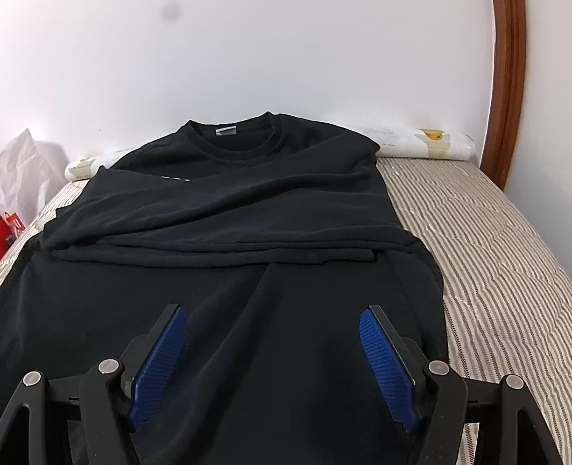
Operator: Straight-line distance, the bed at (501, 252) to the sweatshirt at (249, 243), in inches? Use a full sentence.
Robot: From the bed at (501, 252) to the sweatshirt at (249, 243) it is 12.3 in.
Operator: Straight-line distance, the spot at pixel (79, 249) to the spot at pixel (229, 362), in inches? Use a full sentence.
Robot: From the spot at pixel (79, 249) to the spot at pixel (229, 362) it is 10.4 in.
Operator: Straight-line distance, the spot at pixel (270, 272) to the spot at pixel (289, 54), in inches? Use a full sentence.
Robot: From the spot at pixel (270, 272) to the spot at pixel (289, 54) it is 15.2 in.
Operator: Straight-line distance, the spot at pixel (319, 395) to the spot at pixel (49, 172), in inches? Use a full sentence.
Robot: From the spot at pixel (319, 395) to the spot at pixel (49, 172) it is 28.3 in.
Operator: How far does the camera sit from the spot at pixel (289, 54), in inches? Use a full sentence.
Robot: The camera sees the spot at pixel (289, 54) at a depth of 17.2 in.
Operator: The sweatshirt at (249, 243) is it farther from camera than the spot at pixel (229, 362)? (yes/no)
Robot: yes
